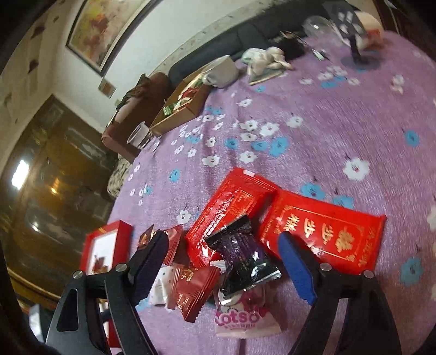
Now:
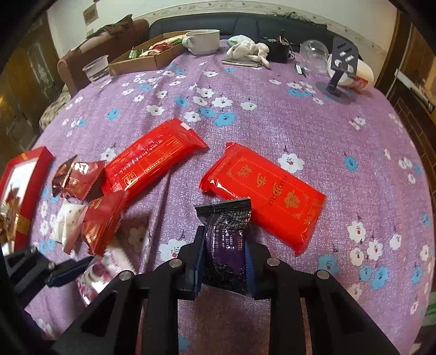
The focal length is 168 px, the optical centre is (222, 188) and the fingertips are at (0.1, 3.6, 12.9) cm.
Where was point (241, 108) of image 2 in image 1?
[289, 128]
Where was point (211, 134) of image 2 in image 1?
[272, 168]
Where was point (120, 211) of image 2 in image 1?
[212, 285]
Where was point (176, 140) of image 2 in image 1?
[246, 194]
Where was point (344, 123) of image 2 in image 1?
[387, 92]
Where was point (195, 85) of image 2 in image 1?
[237, 121]
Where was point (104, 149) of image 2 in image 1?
[178, 211]
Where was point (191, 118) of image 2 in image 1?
[247, 159]
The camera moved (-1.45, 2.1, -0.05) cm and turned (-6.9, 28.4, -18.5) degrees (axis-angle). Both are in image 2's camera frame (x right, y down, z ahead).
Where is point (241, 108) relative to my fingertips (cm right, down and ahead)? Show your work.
Match in image 1: (289, 128)
Lens distortion: too large to triangulate
Depth by eye ~ 19.9 cm
Right of the camera ~ 2.5 cm
Down from the camera ~ -10.3 cm
Offset = (right, down, depth) - fingertips = (2.5, -10.3, 19.9) - (0.1, 3.6, 12.9) = (2.4, -13.9, 7.0) cm
Between the fingers? no
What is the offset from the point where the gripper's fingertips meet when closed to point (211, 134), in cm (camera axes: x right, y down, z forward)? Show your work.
Match in image 1: (272, 168)
Lens distortion: too large to triangulate
Depth by eye ~ 17.9 cm
Right of the camera ~ -1.2 cm
Down from the camera ~ -6.0 cm
Offset = (right, down, depth) - fingertips = (-1.2, -6.0, 17.9) - (0.1, 3.6, 12.9) = (-1.3, -9.6, 5.0) cm
Between the fingers? no
